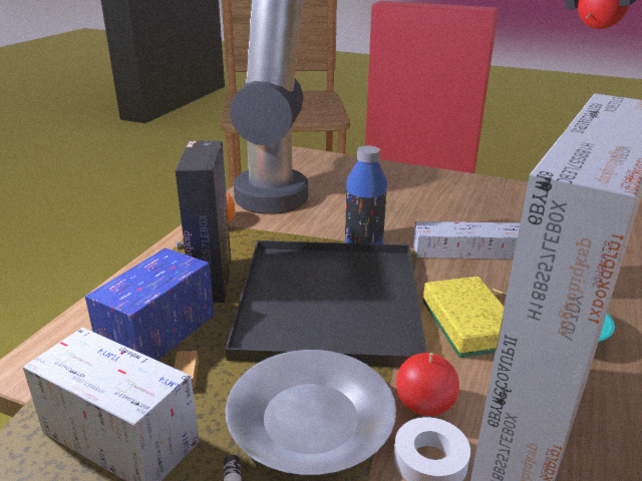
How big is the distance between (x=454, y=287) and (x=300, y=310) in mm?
188

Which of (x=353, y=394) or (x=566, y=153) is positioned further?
(x=353, y=394)

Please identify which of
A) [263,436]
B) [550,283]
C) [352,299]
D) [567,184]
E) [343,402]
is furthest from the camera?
[352,299]

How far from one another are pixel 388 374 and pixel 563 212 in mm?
328

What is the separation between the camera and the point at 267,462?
1.629 ft

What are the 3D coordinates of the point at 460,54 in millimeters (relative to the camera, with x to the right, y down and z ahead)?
(443, -590, 1880)

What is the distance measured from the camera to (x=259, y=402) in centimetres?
57.3

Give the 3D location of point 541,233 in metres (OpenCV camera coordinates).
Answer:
(0.131, -0.004, 0.354)

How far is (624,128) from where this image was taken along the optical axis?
415mm

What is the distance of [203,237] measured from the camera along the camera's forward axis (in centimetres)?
68.6

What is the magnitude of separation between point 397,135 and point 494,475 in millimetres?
1725

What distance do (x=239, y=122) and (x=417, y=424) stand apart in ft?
1.750

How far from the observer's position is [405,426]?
534 millimetres

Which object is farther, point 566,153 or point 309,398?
point 309,398

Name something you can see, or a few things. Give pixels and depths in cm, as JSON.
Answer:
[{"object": "plate", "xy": [310, 412], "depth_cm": 56.8}, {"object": "box", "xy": [114, 406], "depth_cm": 46.9}]

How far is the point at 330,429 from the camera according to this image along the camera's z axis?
1.801 feet

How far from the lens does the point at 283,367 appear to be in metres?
0.608

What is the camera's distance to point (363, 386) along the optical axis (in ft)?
1.927
